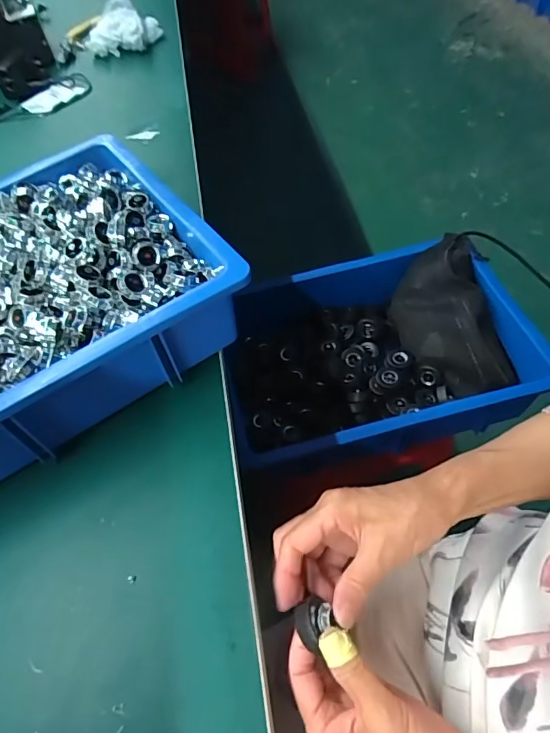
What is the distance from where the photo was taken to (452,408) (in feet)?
1.983

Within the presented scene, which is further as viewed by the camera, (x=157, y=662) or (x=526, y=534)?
(x=526, y=534)

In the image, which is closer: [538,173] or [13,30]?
[13,30]

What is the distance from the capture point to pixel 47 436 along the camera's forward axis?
1.241ft

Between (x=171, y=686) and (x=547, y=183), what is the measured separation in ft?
6.378

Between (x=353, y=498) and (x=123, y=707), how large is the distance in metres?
0.210

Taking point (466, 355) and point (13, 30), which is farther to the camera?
point (13, 30)

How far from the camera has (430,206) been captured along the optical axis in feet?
5.087

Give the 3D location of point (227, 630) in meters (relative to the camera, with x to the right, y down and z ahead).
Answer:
(-0.033, 0.183, 0.312)

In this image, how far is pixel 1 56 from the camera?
843 millimetres

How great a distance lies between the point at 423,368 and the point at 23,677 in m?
0.607

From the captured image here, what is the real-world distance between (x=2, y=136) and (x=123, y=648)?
2.648 ft

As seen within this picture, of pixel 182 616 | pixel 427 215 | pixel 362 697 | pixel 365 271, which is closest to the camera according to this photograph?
pixel 362 697

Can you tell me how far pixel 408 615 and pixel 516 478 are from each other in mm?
152

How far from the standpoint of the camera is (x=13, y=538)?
0.367m

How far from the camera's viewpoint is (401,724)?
27.8cm

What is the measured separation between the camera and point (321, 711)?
30.0cm

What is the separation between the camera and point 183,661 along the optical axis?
0.304 m

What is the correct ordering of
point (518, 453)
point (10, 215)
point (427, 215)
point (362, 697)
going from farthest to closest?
point (427, 215) → point (10, 215) → point (518, 453) → point (362, 697)

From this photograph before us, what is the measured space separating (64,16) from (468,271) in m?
1.290

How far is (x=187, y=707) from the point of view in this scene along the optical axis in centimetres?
28.9

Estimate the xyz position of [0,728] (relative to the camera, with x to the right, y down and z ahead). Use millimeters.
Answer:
(-183, 243, 290)

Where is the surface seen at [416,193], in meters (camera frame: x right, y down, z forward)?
(0.456, -0.551, 1.608)
